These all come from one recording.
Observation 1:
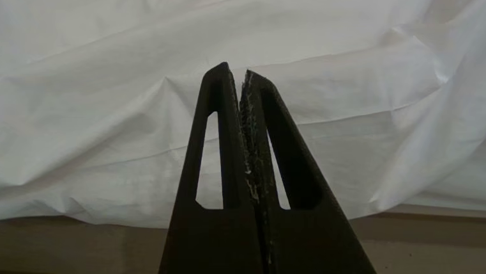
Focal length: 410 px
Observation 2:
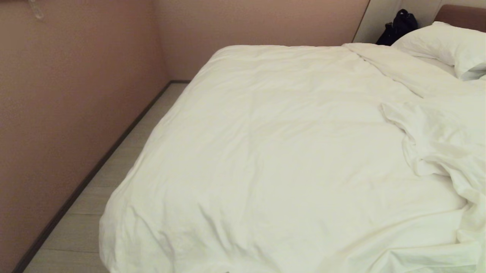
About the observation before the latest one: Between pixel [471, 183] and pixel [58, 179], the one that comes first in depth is pixel [58, 179].
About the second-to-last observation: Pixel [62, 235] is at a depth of 31.3 in.
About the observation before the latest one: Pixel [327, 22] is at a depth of 11.4 in.
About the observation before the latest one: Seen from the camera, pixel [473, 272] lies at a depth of 33.0 in.
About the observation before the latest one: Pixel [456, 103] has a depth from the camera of 10.3 in.
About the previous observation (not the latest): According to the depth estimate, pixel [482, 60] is 9.9 in from the camera.
